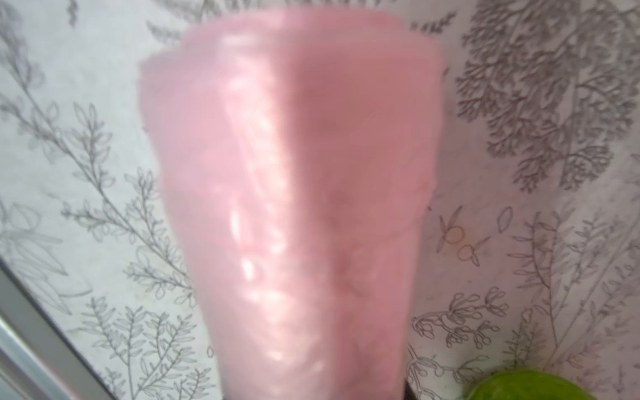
From this vantage point, how far off is point x=42, y=231? Use mm.
95 millimeters
What's the spatial distance between point x=199, y=25 and point x=576, y=55? Use mm.
104 millimeters
Farther one, point x=107, y=386 or point x=452, y=33?
Point x=107, y=386
How far does the camera sit from point x=199, y=25? Use mm.
72 millimeters
Tell me if point x=499, y=203 is nearer to the camera than 200 millimeters.
Yes
Say the depth of point x=576, y=55. Use mm.
79 millimeters
Could you estimate how far point x=539, y=35 is from the camera? Use mm.
77 millimeters
